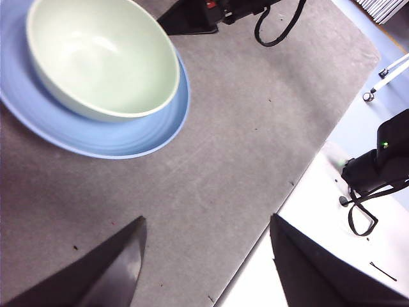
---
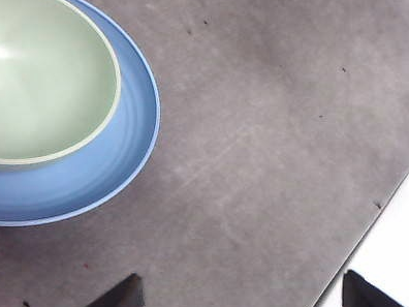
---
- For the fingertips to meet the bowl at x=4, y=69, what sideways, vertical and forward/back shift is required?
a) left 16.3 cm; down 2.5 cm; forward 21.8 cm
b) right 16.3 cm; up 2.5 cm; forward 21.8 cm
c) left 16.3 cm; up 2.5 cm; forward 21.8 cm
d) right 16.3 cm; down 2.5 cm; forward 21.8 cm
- c
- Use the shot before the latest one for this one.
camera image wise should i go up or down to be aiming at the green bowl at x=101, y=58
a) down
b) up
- b
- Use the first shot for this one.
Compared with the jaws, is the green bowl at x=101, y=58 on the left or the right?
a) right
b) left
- b
